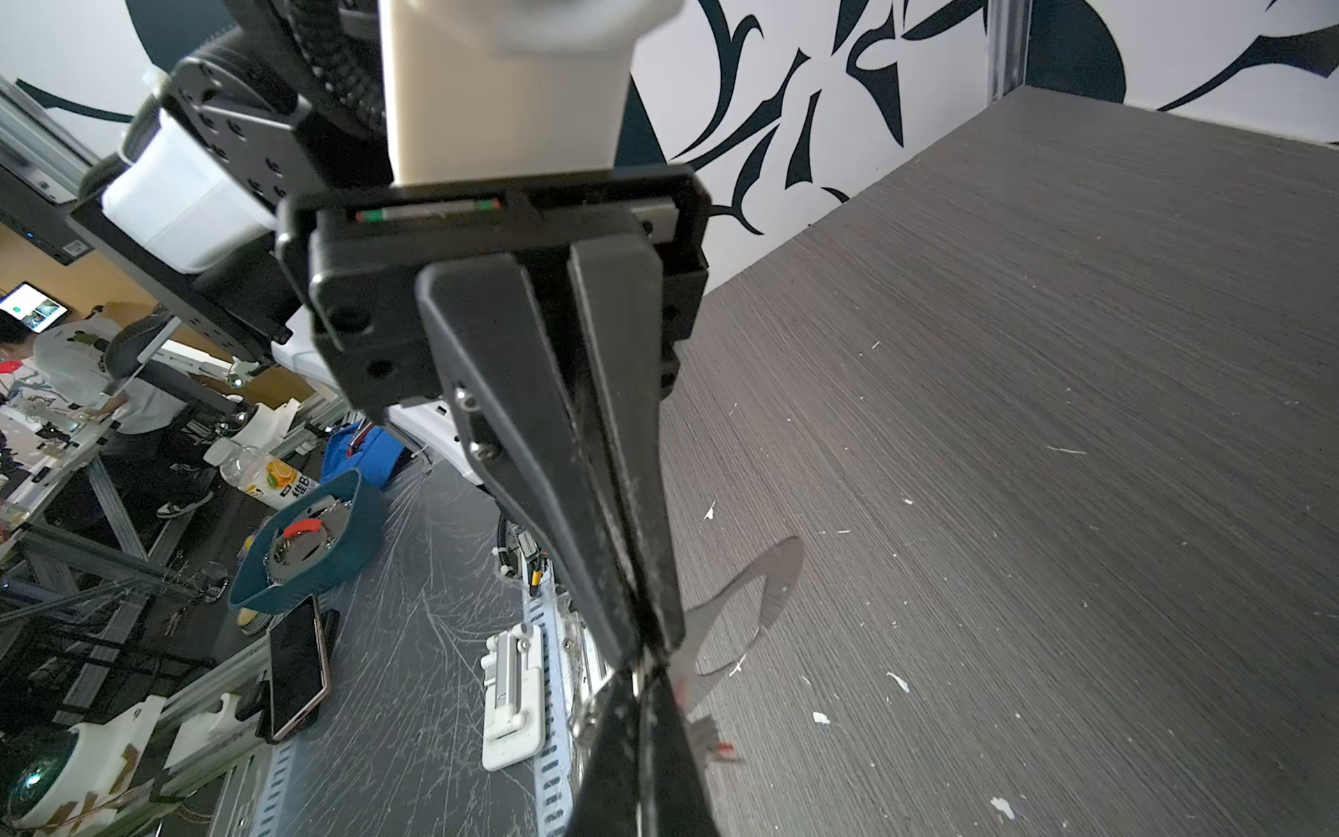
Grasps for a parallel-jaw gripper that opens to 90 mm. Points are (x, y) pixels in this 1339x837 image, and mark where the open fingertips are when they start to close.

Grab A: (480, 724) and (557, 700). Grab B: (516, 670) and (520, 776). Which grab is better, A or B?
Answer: A

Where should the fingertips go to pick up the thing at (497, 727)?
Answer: [[482, 709], [554, 679]]

